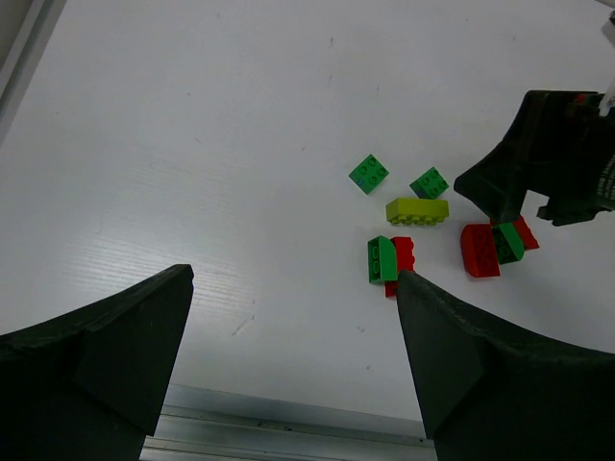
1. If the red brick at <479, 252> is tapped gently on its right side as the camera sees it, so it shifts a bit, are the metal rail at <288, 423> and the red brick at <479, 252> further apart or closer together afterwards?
Closer together.
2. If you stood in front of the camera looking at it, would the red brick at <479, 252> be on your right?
No.
